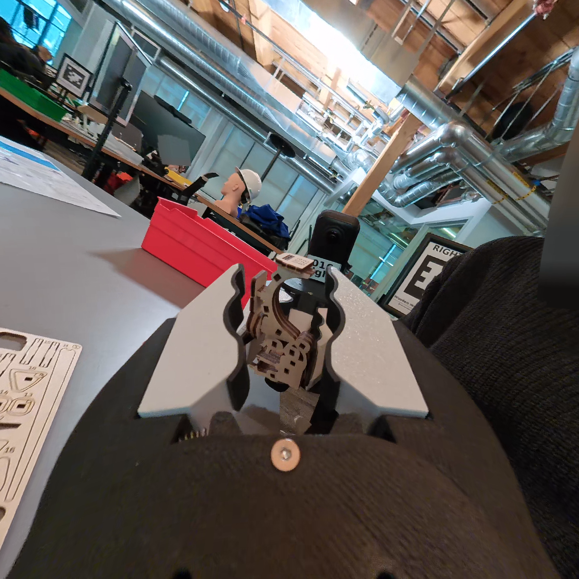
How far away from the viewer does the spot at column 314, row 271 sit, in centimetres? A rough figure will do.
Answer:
Approximately 12 centimetres.
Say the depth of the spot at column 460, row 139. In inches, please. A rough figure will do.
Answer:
Approximately 83 inches.
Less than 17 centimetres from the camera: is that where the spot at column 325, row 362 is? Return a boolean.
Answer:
True
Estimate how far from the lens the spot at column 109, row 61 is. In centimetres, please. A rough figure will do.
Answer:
Approximately 95 centimetres.
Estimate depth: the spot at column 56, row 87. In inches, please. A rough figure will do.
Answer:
Approximately 110 inches.
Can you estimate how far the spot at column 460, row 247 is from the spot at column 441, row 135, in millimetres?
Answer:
Approximately 2038 millimetres.
